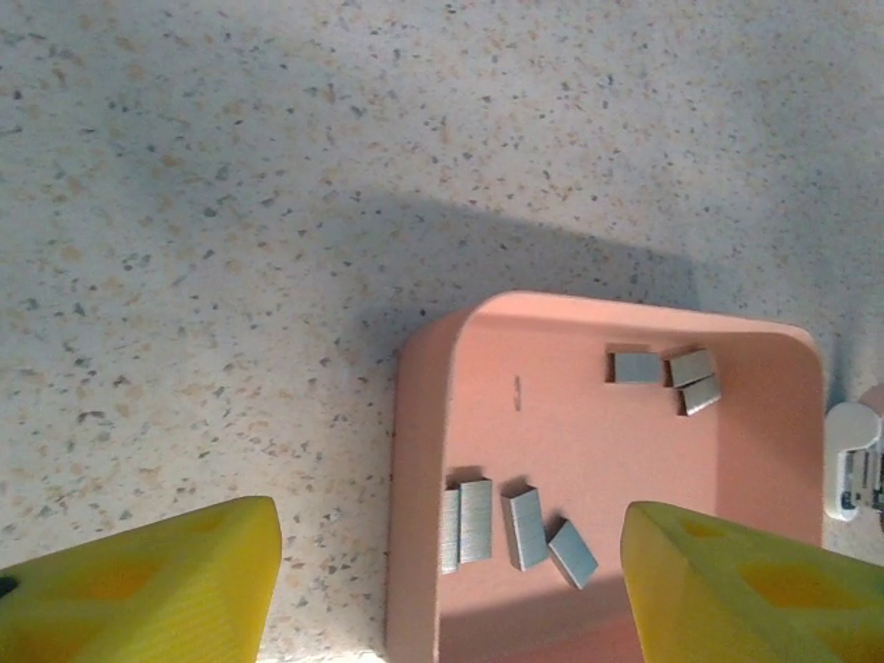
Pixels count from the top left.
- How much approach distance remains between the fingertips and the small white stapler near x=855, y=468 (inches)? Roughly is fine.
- 6 inches
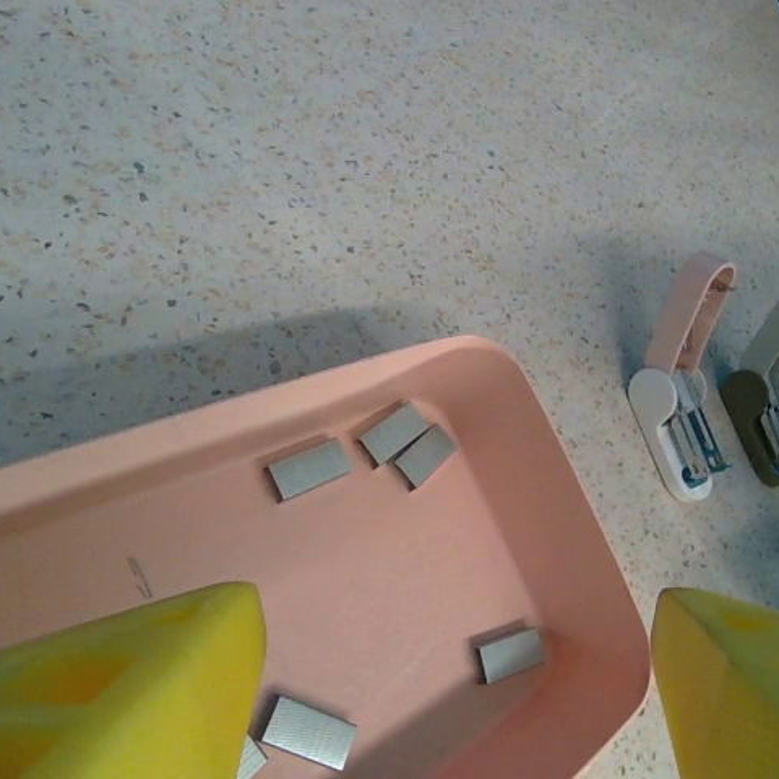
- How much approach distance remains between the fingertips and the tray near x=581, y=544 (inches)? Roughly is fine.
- 4 inches
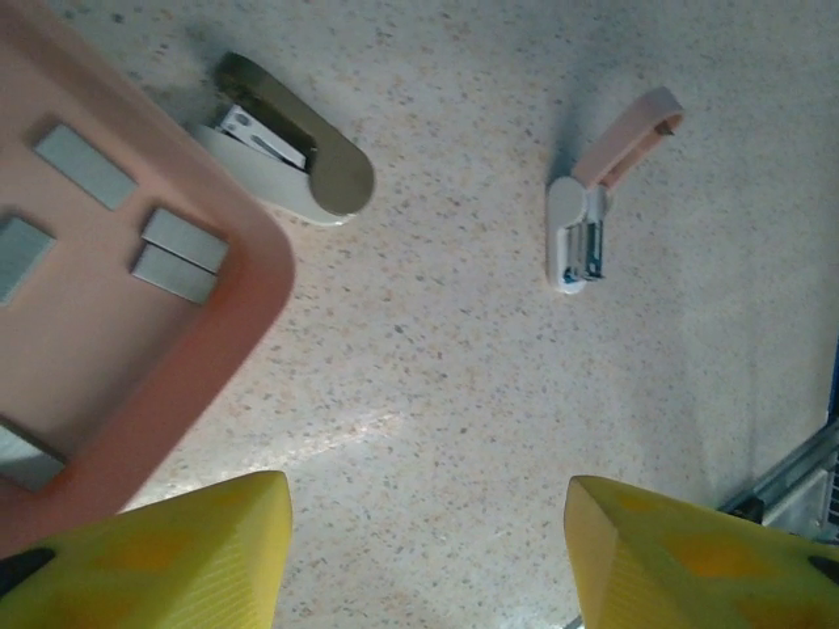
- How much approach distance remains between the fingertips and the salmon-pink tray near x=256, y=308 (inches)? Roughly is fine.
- 3 inches
